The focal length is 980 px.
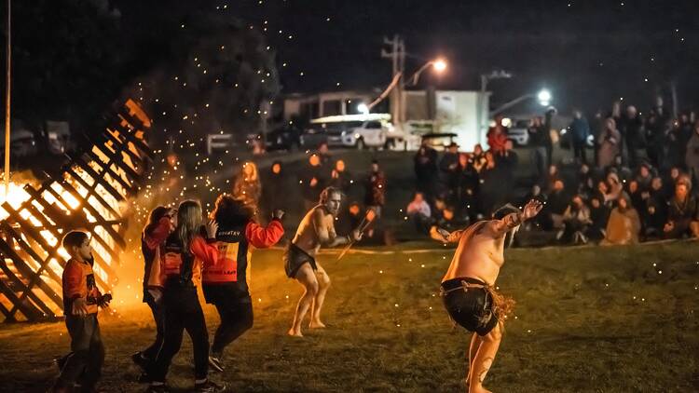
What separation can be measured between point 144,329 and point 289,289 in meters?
2.80

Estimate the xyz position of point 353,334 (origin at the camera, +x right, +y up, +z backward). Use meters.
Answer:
(0.05, -1.69, -11.93)

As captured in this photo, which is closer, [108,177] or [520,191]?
[108,177]

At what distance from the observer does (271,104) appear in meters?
49.9

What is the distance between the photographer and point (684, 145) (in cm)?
2116

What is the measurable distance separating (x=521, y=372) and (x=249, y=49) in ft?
115

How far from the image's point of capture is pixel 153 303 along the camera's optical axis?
9.84m

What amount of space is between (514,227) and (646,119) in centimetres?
1524

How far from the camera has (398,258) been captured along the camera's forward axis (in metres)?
16.2

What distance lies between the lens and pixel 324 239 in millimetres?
11555

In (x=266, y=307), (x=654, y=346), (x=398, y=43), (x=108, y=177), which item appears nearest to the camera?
(x=654, y=346)

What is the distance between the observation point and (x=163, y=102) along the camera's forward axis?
38.0m

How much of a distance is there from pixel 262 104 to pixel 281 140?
15.0ft

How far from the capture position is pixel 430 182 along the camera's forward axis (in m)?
21.0

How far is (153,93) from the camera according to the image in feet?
126

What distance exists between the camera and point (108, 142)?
54.0ft

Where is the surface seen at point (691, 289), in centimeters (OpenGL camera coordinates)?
(485, -132, -1384)

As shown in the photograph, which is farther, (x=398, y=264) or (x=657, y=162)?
(x=657, y=162)

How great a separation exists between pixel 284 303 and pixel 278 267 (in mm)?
2422

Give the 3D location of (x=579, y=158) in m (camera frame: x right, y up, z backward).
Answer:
(5.53, 0.91, -23.47)

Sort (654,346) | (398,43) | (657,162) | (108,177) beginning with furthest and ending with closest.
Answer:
(398,43) → (657,162) → (108,177) → (654,346)

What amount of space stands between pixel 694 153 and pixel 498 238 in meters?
13.7

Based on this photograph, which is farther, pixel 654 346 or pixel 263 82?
pixel 263 82
